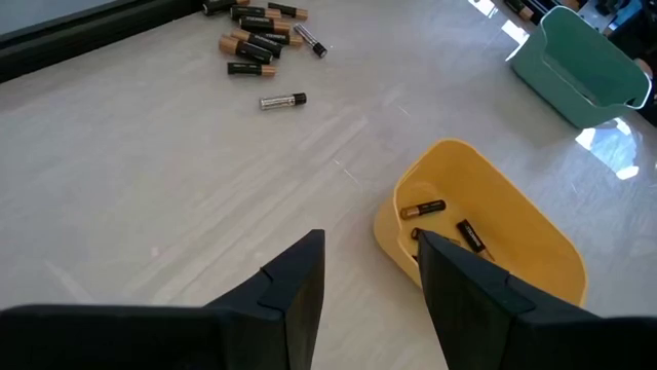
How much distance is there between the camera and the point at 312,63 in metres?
0.339

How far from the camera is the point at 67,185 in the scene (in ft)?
0.734

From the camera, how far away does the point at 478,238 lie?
0.293 meters

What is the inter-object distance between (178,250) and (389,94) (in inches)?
9.97

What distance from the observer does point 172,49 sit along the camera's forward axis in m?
0.294

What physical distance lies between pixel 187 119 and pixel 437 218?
0.230 metres

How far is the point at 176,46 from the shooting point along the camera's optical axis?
0.297 metres

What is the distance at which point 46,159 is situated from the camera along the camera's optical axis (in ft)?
0.744

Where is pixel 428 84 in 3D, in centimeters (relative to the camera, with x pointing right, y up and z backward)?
(11.1, 11.8, -37.9)

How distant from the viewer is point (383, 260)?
0.270 m

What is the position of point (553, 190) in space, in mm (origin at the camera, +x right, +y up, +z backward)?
(248, -2, -368)

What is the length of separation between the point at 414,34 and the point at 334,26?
107mm

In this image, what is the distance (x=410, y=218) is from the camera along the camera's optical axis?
28.9 cm

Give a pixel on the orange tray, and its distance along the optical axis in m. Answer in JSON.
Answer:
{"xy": [513, 236], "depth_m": 0.285}

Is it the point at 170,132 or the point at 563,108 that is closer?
the point at 170,132

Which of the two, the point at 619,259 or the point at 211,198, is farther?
the point at 619,259

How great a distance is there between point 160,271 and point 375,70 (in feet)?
0.929

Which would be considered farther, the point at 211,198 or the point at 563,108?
the point at 563,108
